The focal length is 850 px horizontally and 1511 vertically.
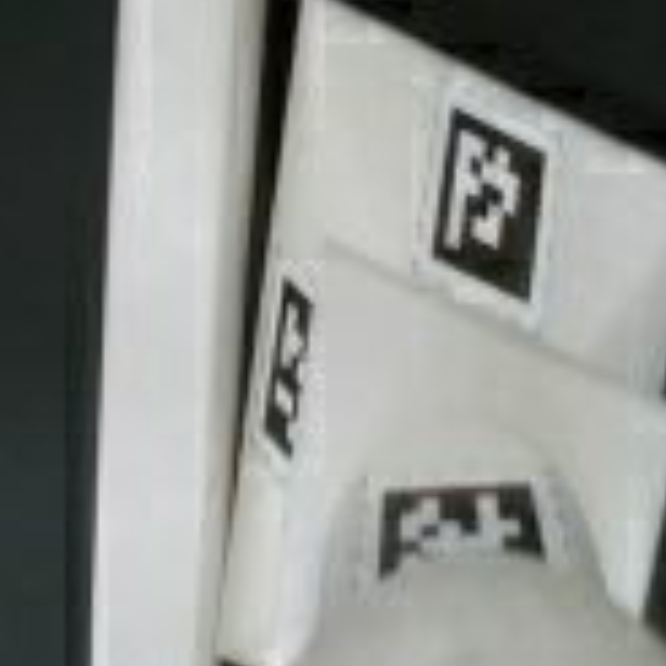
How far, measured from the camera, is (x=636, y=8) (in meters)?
0.174

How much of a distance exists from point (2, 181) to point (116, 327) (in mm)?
47

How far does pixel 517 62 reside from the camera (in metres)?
0.179

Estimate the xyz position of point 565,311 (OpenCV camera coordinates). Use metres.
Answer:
(0.046, -0.002, 0.166)

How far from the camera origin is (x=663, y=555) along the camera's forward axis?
0.192 m

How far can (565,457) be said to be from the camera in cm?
13.4

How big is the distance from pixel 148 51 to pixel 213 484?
4.9cm

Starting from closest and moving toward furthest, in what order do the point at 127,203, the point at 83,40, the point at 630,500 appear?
the point at 630,500, the point at 127,203, the point at 83,40

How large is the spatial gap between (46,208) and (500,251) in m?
0.101

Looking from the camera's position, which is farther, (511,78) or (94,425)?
(94,425)

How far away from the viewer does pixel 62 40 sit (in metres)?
0.191

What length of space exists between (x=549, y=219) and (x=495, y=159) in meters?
0.013

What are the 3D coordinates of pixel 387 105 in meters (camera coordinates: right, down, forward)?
(0.011, -0.026, 0.172)

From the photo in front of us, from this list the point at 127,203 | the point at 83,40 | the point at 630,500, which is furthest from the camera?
the point at 83,40

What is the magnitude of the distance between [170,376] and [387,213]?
0.149ft

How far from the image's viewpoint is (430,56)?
0.172 metres

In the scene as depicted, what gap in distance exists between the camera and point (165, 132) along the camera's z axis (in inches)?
6.29

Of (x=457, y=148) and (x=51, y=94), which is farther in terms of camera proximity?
(x=51, y=94)

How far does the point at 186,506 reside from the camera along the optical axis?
17.2 cm

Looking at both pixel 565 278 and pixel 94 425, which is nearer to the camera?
pixel 565 278

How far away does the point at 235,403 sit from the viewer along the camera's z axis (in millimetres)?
179

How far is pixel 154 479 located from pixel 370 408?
0.052 m

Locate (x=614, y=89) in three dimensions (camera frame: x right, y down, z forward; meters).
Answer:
(0.060, -0.029, 0.177)
